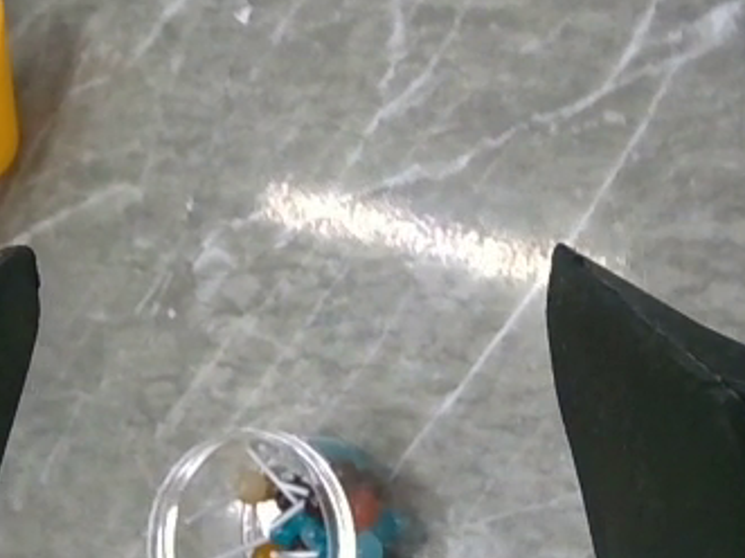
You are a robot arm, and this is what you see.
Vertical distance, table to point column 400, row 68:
0.0 inches.
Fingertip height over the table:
9.0 inches.
